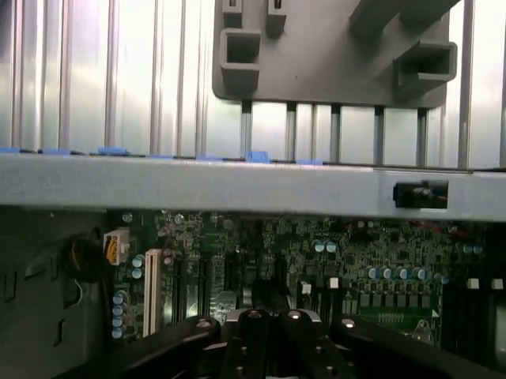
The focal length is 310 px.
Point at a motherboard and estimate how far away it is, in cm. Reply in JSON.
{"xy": [385, 270], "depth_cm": 24.9}
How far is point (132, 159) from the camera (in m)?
0.104
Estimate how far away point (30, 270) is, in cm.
16.3
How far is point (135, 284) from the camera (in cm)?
24.8
